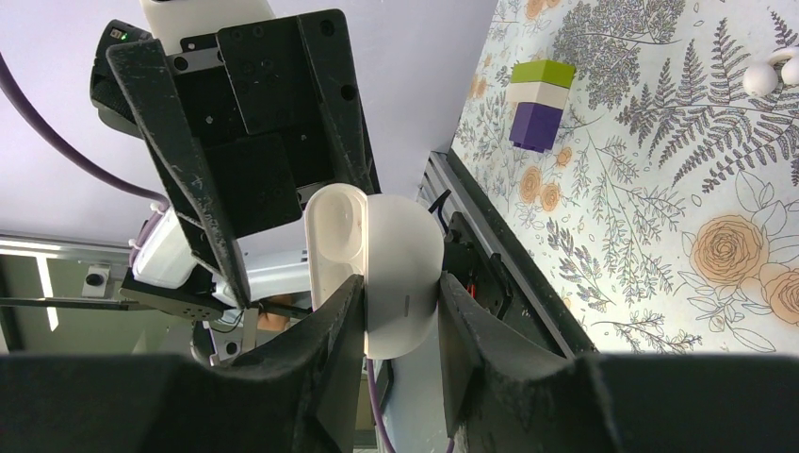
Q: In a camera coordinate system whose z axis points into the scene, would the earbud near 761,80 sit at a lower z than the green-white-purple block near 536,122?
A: Yes.
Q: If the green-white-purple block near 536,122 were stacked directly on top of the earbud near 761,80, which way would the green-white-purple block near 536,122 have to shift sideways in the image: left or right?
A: Right.
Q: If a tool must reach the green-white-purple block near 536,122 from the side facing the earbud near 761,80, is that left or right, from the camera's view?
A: Right.
